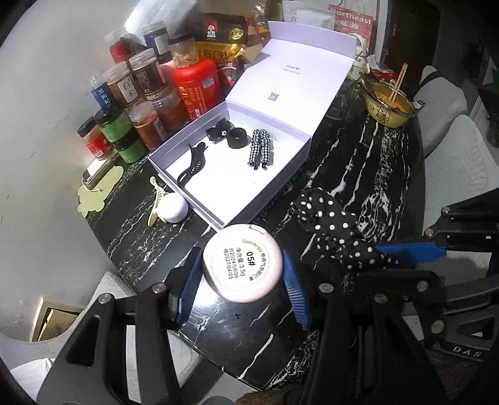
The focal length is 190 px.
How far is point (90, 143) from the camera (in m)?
0.343
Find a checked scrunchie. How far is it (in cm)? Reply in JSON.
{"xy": [260, 149], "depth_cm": 36.8}
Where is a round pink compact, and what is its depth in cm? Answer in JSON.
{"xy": [243, 263], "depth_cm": 10.4}
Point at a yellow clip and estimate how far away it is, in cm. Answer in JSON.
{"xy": [159, 195], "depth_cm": 34.8}
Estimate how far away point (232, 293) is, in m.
0.096
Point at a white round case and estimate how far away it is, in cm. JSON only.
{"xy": [173, 207], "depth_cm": 30.5}
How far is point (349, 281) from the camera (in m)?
0.250
